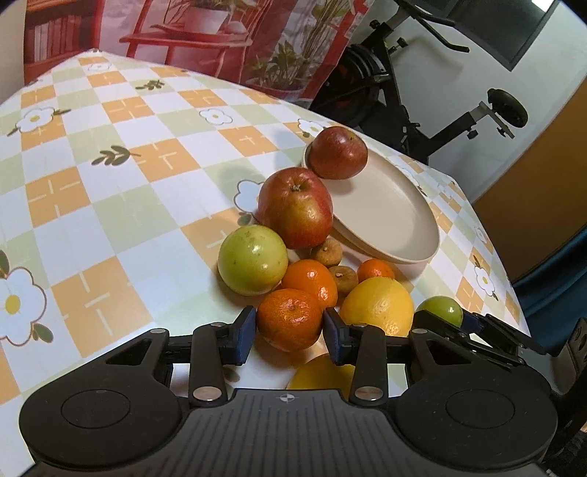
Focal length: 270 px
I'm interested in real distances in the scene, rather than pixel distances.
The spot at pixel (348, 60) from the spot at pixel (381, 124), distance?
Approximately 14.5 inches.
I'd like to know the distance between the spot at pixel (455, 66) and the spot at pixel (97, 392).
Straight line: 63.5 inches.
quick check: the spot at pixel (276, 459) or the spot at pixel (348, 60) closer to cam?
It's the spot at pixel (276, 459).
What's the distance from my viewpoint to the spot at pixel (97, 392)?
The depth is 2.0 inches.
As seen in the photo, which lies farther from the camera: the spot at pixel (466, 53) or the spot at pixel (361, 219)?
The spot at pixel (466, 53) is further away.
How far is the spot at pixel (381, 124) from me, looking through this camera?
Maybe 46.1 inches.
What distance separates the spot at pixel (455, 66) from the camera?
I'd estimate 38.2 inches.
